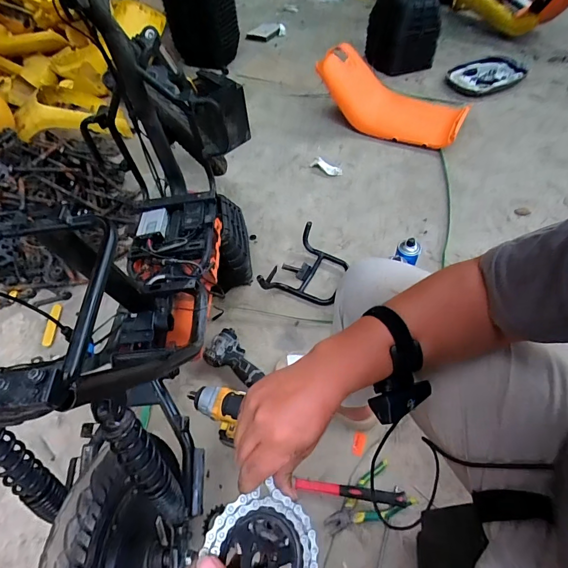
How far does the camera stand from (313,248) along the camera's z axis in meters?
1.190

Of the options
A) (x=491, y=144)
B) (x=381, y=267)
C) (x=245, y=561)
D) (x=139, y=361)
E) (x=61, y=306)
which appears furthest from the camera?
(x=491, y=144)

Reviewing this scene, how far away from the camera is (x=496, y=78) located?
1.619 metres

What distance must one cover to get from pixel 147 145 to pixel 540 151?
1.411 metres

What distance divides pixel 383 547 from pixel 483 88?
1.739m

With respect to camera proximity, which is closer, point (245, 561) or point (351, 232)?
point (245, 561)

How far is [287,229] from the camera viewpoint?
1.265 meters

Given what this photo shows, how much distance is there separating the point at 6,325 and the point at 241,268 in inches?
29.78

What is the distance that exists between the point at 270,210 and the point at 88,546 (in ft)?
3.410

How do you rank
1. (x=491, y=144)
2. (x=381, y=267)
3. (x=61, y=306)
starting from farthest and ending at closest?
1. (x=491, y=144)
2. (x=61, y=306)
3. (x=381, y=267)

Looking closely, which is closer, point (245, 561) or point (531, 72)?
point (245, 561)

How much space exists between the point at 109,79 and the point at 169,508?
0.866m

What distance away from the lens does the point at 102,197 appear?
1.337 metres

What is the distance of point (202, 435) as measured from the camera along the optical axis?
0.895 metres

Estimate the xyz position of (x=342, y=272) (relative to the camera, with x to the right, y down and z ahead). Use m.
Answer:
(0.186, -0.036, 1.167)

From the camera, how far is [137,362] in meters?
0.742

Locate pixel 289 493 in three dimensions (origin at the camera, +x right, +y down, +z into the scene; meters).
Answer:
(0.006, 0.201, 0.351)

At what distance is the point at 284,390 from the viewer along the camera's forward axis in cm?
35.9

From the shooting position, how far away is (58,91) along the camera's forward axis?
4.979 feet

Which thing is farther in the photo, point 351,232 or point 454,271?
point 351,232

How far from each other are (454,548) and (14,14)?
2.515 metres

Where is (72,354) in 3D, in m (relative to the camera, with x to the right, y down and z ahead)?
(-0.221, 0.073, 0.383)

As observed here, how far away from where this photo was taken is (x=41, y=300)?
1.194 m
